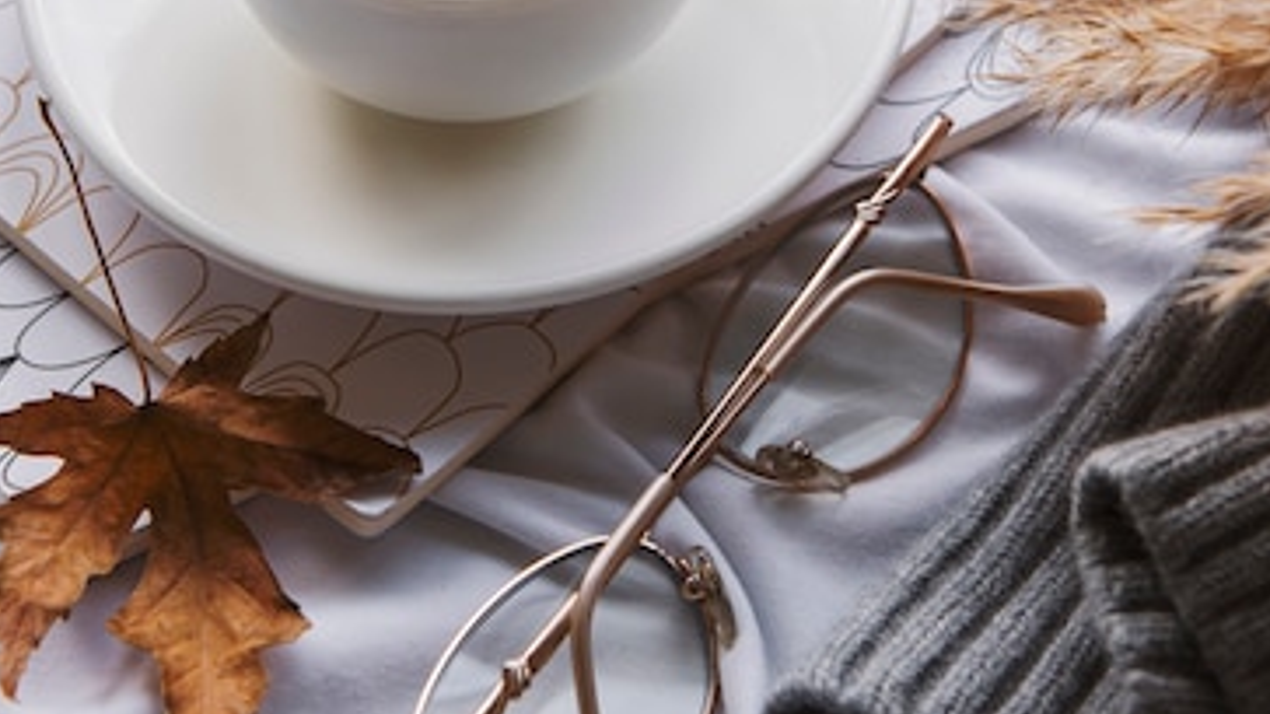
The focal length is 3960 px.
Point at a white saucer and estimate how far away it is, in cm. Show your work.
Pixel: (425, 180)
Endpoints: (26, 40), (886, 75)
Apparent span = √((886 − 26)² + (75 − 40)²) = 861 px
Real span ≈ 14.8 cm
Depth = focal length × real span / apparent span = 3960 × 14.8 / 861 = 68.1 cm
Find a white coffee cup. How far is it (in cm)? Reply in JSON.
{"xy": [509, 5], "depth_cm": 63.7}
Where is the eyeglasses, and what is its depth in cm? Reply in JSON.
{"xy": [662, 614], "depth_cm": 65.0}
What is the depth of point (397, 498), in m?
0.652
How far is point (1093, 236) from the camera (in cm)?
69.8
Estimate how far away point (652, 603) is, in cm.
65.0
